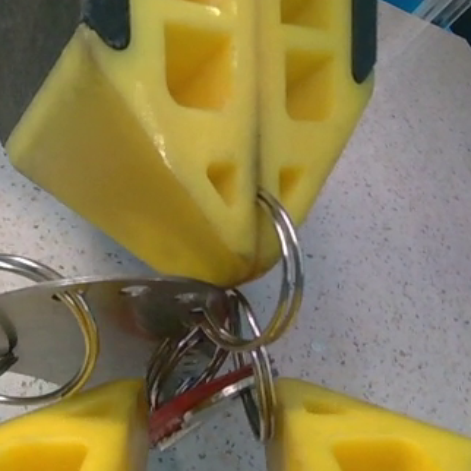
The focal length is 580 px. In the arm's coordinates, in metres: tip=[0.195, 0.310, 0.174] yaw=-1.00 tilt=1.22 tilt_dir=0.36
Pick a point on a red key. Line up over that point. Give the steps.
Red key: at (196, 401)
Going straight down, the gripper lands at: (191, 417)
Gap right in the image ≈ 0.002 m
Gap up in the image ≈ 0.003 m
Image right, in the arm's axes = (cos(yaw), sin(yaw)) = (cos(-1.00), sin(-1.00)) = (0.540, -0.841)
Image up, in the arm's axes = (-sin(yaw), cos(yaw)) = (0.841, 0.540)
Move = gap right × image right + gap up × image up = 0.002 × (0.540, -0.841) + 0.003 × (0.841, 0.540) = (0.004, 0.000) m
Goal = tip + move = (0.195, 0.310) + (0.004, 0.000) = (0.199, 0.310) m
Distance to move = √(0.004² + 0.000²) = 0.004 m
Already lined up (within 0.02 m)? 0.004 < 0.02, so yes
